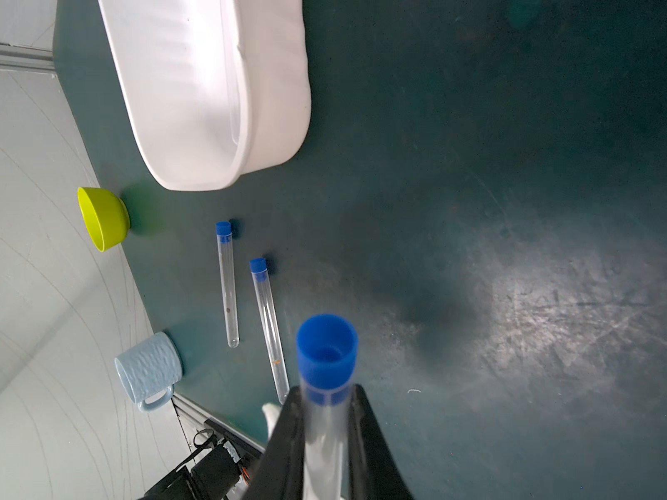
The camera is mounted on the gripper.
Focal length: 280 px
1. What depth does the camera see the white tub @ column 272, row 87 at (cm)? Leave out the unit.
15.1
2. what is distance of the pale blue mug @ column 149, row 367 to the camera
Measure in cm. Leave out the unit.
50.5
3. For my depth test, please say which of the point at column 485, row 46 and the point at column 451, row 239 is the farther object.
point at column 451, row 239
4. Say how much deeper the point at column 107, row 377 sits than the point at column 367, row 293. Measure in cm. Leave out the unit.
36.5
